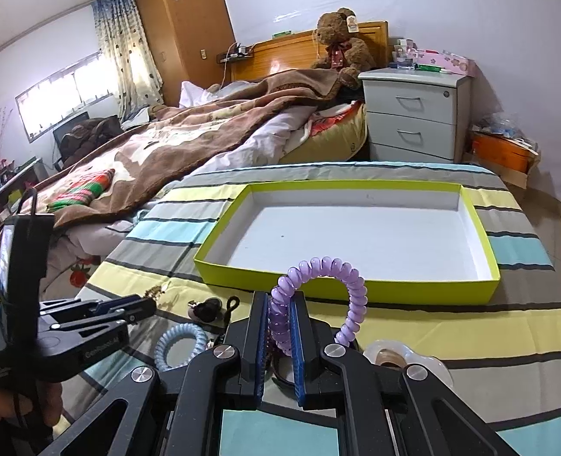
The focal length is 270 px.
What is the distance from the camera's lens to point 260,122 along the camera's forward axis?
33.20 inches

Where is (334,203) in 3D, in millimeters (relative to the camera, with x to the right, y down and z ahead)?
(67, -31, 330)

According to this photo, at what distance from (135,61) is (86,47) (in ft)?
2.054

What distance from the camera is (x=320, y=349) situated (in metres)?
0.077

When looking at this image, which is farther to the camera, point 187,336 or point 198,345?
point 187,336

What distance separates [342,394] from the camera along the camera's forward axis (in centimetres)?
6.1

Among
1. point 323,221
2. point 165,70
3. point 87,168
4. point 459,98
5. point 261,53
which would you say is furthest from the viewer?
point 165,70

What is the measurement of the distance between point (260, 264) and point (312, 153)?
73.7 centimetres

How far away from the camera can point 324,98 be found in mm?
1024

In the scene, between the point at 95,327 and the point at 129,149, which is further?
the point at 129,149

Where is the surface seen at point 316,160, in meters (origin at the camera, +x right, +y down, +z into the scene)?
(0.131, -0.247, 0.948)

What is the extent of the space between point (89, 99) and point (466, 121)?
308.3 cm

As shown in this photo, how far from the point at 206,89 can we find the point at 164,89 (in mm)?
727

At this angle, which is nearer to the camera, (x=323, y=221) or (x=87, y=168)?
(x=323, y=221)

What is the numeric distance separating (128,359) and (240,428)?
0.427ft

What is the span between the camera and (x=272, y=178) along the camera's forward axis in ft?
1.401

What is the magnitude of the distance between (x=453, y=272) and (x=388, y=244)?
7.5 cm

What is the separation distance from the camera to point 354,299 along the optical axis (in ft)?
0.433

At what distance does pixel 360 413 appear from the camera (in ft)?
0.158

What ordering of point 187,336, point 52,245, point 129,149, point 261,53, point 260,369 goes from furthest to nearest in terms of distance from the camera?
point 261,53
point 129,149
point 52,245
point 187,336
point 260,369

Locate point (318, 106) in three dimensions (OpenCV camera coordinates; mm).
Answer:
(159, -507, 1021)

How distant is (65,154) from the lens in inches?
69.91

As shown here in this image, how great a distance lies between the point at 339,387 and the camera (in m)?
0.063
